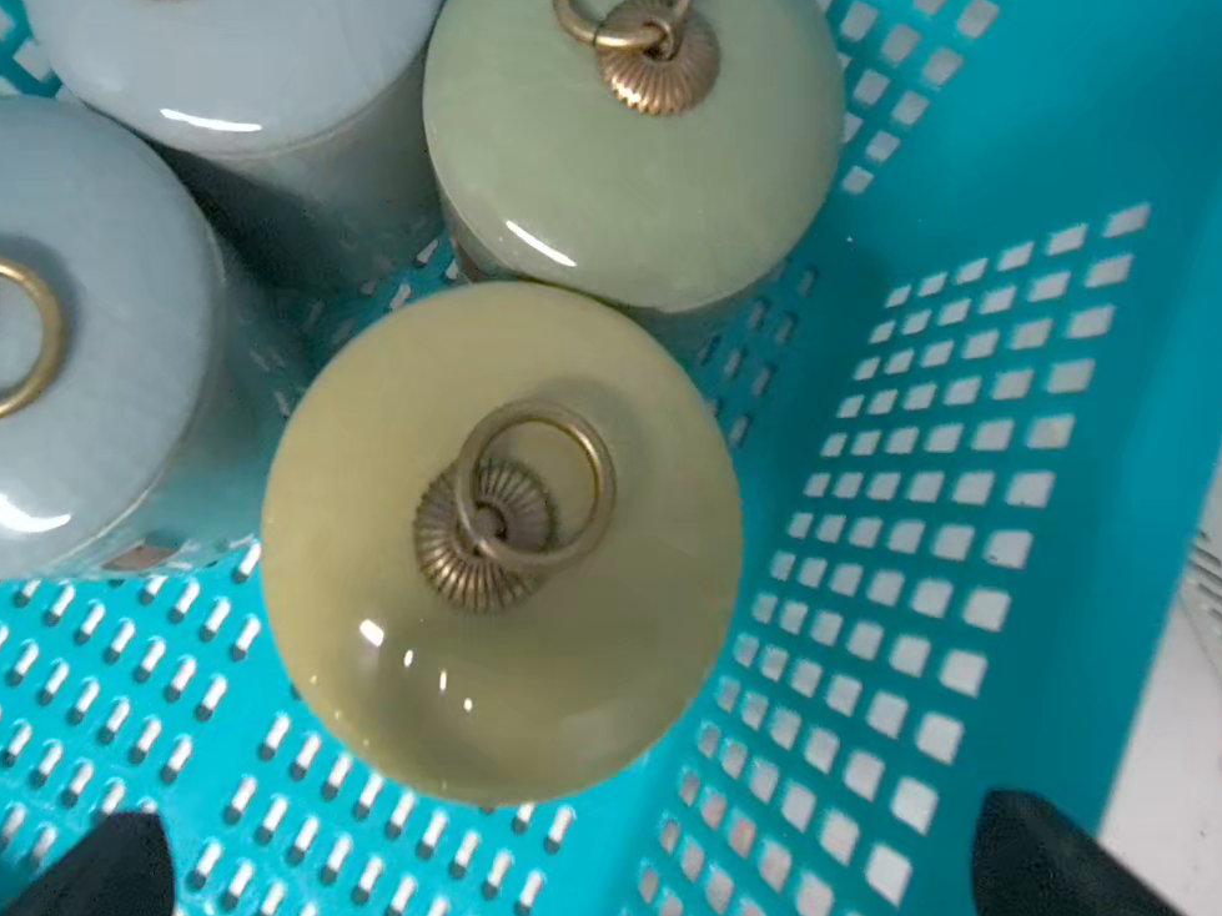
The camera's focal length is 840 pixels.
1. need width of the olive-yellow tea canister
approx. 7.8 cm
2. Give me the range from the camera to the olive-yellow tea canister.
approx. 12.9 cm
